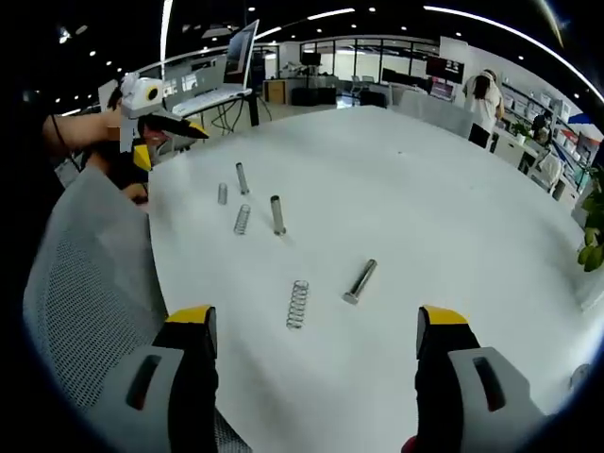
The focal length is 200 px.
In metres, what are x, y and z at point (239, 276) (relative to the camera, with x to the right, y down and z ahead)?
(-0.098, 0.075, 0.256)

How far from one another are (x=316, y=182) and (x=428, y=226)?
27.5cm

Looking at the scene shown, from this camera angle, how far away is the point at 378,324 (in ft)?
0.64

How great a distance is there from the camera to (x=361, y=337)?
184 mm

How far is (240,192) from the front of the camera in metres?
0.46

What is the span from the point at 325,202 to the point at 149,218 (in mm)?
437

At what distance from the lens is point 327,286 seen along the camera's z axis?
24.2 cm

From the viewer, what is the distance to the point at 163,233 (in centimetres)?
33.4

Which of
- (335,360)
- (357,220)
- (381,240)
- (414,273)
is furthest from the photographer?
(357,220)

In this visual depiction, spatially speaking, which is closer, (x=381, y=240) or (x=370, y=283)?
(x=370, y=283)

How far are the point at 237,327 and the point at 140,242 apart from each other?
0.930 feet

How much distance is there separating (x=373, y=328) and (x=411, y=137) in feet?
3.19

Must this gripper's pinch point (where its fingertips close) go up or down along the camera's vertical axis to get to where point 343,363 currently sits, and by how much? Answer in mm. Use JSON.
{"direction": "down", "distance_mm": 79}

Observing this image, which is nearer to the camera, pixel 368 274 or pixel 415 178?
pixel 368 274

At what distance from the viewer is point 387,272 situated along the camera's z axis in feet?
0.83

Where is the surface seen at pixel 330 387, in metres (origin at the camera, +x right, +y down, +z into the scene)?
(0.019, 0.157, 0.141)

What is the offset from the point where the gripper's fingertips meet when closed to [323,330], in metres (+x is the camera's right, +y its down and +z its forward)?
(0.009, 0.055, 0.068)

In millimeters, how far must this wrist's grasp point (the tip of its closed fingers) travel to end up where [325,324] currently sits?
91

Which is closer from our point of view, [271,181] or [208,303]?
[208,303]

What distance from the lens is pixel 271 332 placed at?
192 mm

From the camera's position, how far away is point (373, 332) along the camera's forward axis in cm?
18.7

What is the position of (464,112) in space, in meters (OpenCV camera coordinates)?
(1.004, -0.716, 0.862)

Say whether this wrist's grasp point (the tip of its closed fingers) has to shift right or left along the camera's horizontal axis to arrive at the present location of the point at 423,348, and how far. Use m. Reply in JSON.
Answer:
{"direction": "right", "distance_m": 0.037}

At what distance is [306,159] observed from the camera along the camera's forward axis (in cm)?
61.3

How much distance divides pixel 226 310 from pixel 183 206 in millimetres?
328

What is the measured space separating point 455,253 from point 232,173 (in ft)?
1.95

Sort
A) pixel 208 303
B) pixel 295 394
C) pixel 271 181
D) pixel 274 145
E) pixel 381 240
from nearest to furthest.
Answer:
1. pixel 295 394
2. pixel 208 303
3. pixel 381 240
4. pixel 271 181
5. pixel 274 145
